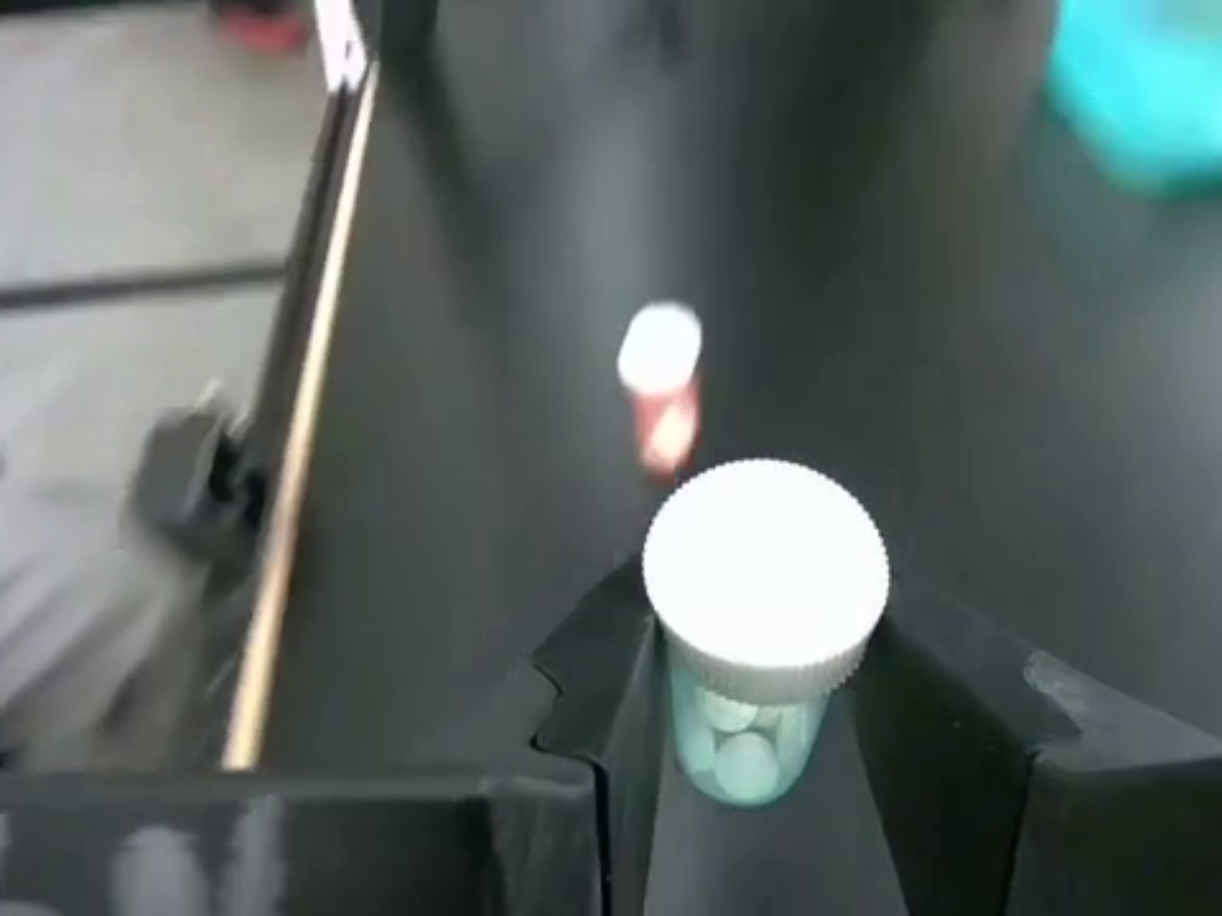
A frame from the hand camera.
Between the white cap seen at (765, 555) and the teal bin, the object deeper in the scene is the teal bin.
